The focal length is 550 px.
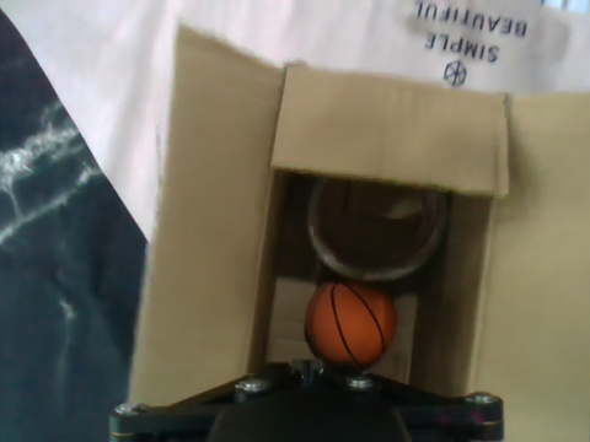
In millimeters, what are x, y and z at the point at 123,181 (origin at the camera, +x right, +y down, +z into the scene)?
(-124, -29, 409)

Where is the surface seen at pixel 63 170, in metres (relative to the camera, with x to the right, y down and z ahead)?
(-0.168, -0.037, 0.412)

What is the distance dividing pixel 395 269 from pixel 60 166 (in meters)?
0.253

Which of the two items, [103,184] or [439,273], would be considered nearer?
[439,273]

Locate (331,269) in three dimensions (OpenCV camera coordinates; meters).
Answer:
(0.023, 0.031, 0.348)

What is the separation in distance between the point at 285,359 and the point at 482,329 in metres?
0.176

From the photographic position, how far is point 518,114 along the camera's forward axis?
0.254 metres

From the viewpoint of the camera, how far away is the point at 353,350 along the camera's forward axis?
0.342 metres

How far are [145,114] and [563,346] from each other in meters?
0.313

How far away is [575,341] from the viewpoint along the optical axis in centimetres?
22.5

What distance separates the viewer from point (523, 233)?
245 mm

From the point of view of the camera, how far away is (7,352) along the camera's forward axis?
1.347 feet

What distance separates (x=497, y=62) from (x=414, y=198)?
0.116 meters

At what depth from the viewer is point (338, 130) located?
25.0 cm

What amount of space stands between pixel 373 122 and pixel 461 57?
0.183 metres

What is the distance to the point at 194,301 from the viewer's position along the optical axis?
0.245m

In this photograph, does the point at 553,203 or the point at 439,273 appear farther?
the point at 439,273

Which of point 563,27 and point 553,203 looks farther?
point 563,27

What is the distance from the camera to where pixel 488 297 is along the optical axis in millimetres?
253

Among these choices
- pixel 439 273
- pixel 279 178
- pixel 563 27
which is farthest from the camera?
pixel 563 27

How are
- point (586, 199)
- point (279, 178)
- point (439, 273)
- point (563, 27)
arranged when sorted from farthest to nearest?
point (563, 27) > point (439, 273) > point (279, 178) > point (586, 199)

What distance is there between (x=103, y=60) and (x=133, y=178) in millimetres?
89

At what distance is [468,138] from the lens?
0.824ft
